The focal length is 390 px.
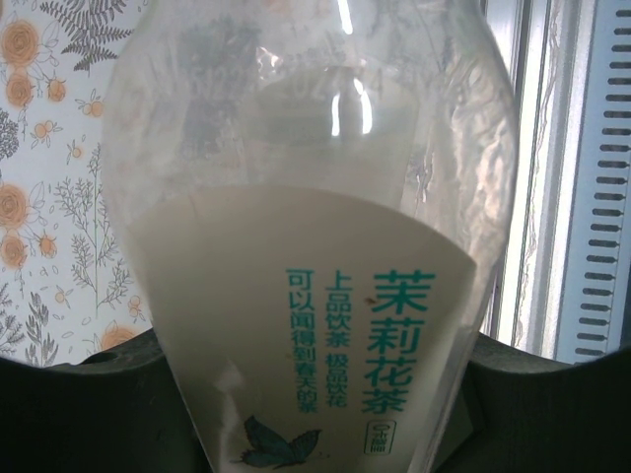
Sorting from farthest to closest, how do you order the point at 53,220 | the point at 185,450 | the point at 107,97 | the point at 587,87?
the point at 53,220, the point at 107,97, the point at 587,87, the point at 185,450

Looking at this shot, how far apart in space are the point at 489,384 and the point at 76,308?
37.4cm

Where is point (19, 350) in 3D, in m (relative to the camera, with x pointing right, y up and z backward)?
(-0.277, -0.107, -0.362)

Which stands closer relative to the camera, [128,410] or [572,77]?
[128,410]

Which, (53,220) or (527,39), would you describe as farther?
(53,220)

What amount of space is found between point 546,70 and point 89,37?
367 millimetres

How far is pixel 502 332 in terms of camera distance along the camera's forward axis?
0.282 meters

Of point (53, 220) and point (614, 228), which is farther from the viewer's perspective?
point (53, 220)

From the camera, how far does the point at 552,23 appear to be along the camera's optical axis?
0.266 metres

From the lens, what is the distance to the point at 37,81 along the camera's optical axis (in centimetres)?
34.3

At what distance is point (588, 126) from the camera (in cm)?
26.5

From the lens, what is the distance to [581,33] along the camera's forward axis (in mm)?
263

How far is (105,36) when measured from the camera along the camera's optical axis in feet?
1.076

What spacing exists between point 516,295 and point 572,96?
14.5 cm

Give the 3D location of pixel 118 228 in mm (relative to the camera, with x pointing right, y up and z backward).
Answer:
(-166, 8, -331)

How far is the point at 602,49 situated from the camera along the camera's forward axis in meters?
0.261

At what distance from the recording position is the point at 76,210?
1.123 ft

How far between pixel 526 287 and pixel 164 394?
27.4 cm

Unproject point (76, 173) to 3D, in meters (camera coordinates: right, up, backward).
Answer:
(-0.209, 0.056, -0.341)

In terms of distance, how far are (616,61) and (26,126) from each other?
0.475 metres

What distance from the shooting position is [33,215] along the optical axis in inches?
13.82

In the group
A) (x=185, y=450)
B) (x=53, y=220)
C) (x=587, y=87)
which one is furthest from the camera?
(x=53, y=220)

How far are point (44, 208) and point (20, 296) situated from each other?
0.288ft
